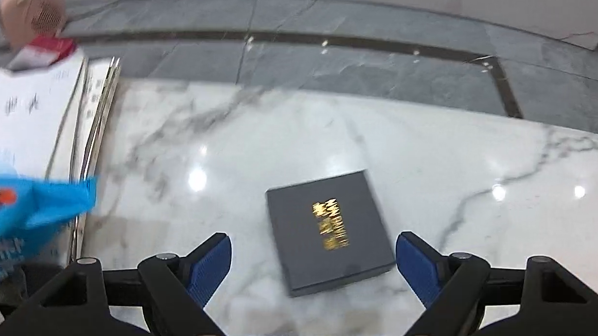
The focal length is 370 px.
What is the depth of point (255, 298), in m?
0.24
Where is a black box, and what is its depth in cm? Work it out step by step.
Position in the image: (328, 228)
Endpoints: (316, 180), (344, 284)
Apparent span = sqrt((344 - 316)^2 + (284 - 180)^2) = 108 px
True span: about 7.4 cm
Distance = focal length * true span / apparent span = 370 * 7.4 / 108 = 25.4 cm
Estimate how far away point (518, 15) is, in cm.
112.9
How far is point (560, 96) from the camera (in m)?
1.01
